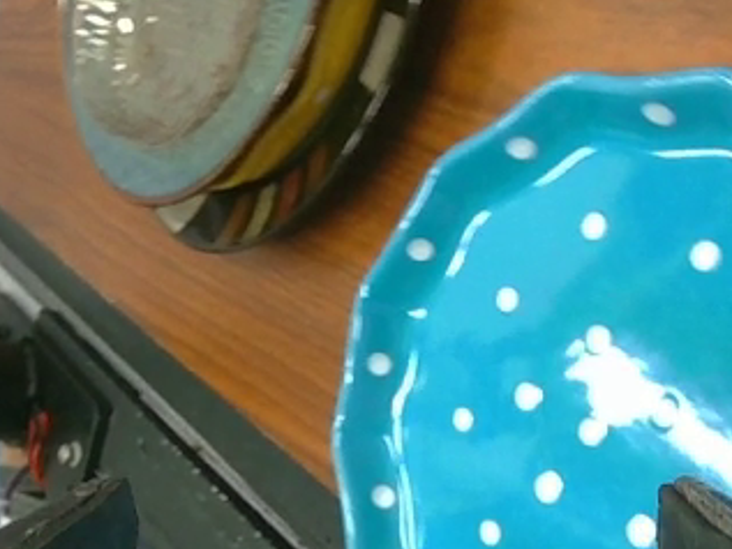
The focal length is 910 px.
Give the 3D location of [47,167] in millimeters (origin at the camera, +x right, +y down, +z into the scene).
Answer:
(-209, -69, 617)

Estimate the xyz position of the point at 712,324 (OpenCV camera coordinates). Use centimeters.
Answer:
(8.8, 1.3, 22.7)

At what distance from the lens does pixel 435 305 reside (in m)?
0.304

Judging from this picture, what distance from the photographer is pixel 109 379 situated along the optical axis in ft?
1.651

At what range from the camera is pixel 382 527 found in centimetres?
29.9

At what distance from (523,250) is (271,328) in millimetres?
148

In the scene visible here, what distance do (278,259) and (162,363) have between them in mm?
110

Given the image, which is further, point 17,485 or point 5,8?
point 5,8

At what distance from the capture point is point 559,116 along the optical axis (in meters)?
0.262

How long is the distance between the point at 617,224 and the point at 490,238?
4.7 centimetres

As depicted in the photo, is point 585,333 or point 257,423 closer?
point 585,333

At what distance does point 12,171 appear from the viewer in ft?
2.196

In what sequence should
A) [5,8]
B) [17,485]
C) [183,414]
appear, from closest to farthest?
1. [183,414]
2. [17,485]
3. [5,8]

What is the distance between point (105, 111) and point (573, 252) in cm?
23.9

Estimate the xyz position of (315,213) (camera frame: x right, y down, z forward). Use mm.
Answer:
(-20, -24, 378)

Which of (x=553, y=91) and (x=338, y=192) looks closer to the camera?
(x=553, y=91)

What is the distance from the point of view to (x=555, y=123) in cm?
26.3

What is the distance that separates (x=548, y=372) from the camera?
264 millimetres

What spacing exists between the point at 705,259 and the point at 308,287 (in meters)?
0.183

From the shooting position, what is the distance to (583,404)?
0.254 m

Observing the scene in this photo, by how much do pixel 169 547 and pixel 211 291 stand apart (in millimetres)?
125

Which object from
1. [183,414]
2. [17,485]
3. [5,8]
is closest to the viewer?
[183,414]

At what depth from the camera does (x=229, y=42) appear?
1.179ft
